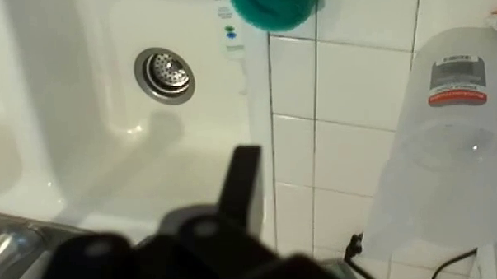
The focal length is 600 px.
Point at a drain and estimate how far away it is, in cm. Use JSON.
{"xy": [163, 70], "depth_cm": 105.0}
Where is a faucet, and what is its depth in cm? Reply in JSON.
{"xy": [16, 245], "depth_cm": 75.6}
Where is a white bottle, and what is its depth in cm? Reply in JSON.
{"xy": [456, 185], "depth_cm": 58.7}
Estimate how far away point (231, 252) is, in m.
0.11
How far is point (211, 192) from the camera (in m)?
1.00
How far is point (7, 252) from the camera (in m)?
0.75
